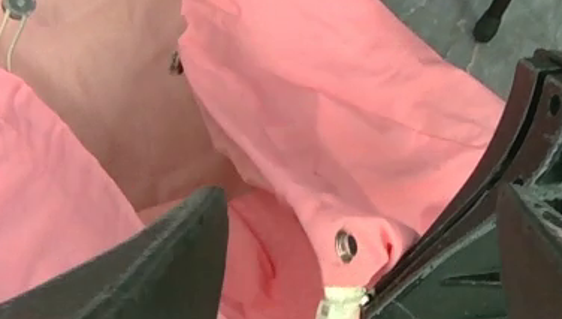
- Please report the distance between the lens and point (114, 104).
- 442 mm
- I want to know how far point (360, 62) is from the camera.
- 458 mm
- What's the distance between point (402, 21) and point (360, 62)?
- 84 mm
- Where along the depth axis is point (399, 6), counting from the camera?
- 521 mm
